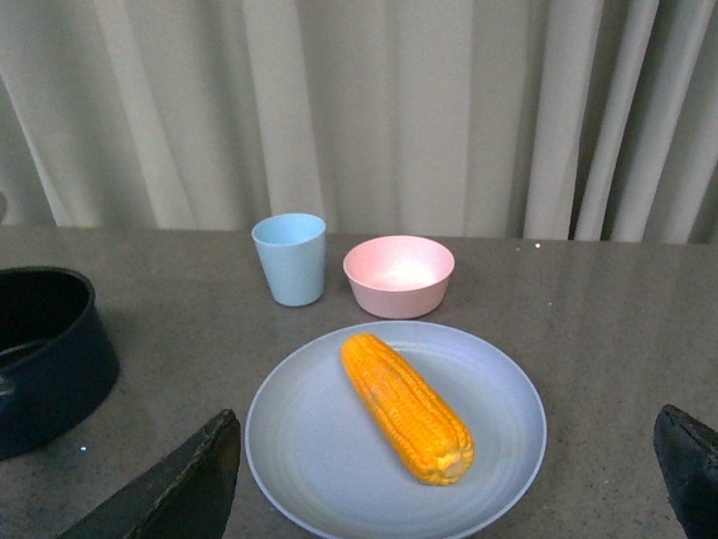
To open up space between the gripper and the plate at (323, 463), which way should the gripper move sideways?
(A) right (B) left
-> A
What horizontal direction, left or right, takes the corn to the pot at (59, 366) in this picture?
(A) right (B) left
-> B
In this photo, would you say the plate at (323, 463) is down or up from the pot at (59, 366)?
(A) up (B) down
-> B
